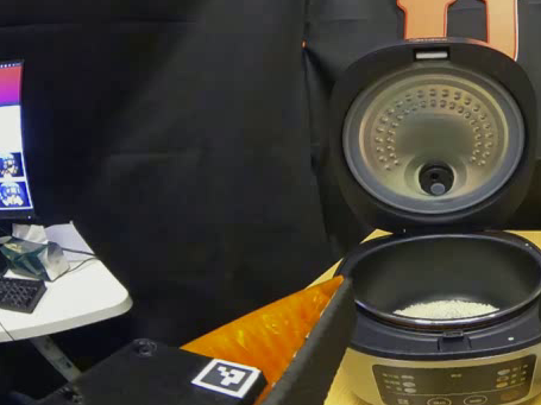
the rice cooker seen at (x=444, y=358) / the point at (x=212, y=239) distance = 79.5 cm
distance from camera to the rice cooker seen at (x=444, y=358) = 21.9 cm
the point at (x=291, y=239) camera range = 105.4 cm
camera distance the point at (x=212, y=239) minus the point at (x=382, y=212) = 55.9 cm
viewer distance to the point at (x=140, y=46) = 79.1 cm
